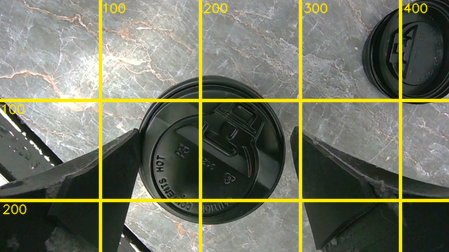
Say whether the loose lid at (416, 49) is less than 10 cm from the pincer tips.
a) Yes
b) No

b

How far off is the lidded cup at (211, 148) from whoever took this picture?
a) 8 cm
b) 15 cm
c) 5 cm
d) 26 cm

b

